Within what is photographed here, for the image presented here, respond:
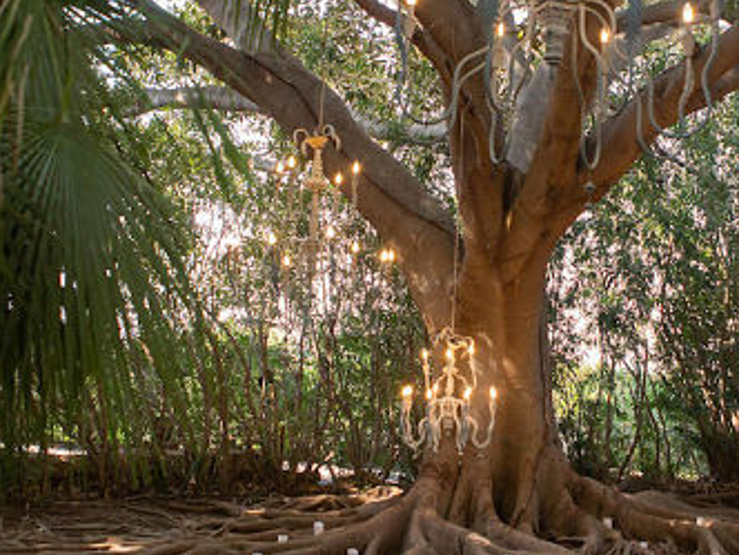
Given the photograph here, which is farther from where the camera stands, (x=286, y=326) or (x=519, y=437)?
(x=286, y=326)

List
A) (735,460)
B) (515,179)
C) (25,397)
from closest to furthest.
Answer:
(25,397) → (515,179) → (735,460)

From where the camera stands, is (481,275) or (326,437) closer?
(481,275)

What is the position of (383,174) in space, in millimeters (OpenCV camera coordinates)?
(82, -549, 5556)

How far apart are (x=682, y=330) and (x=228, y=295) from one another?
126 inches

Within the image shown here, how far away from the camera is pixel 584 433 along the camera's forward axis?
7.98 metres

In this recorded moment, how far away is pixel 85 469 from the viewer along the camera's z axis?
6.17 metres

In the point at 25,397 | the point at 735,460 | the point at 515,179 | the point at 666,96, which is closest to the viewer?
the point at 25,397

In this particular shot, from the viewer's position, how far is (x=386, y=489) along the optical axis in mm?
7033

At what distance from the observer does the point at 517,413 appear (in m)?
5.66

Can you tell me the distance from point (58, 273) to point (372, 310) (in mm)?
5304

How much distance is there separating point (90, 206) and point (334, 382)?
552 cm

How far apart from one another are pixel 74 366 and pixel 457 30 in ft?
9.40

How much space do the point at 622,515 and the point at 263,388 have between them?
254cm

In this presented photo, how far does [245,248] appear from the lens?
6.90 m

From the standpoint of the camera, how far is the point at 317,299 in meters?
7.35

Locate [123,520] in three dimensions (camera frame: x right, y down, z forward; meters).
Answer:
(-1.35, 1.35, 6.16)

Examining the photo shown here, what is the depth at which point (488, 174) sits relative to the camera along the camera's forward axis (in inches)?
196

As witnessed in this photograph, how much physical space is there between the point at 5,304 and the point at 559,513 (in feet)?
13.0

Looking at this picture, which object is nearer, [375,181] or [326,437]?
[375,181]

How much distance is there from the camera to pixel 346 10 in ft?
24.1

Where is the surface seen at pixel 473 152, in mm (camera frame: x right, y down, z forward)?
(494, -595, 4891)

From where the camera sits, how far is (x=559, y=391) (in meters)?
7.74
